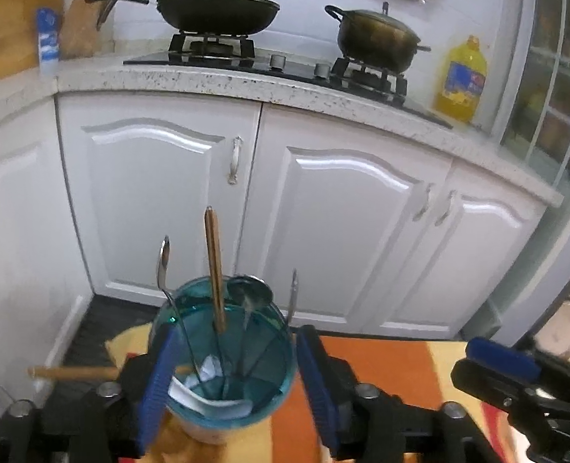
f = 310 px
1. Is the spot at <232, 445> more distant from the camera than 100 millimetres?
yes
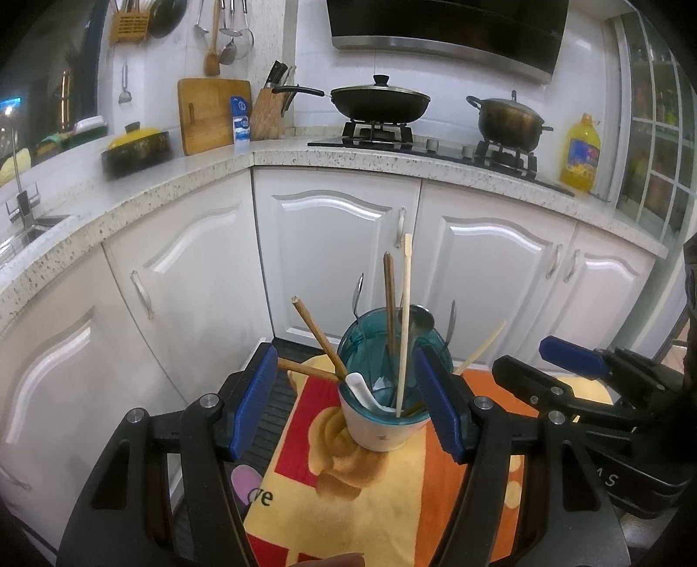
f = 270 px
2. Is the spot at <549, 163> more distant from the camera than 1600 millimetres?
no
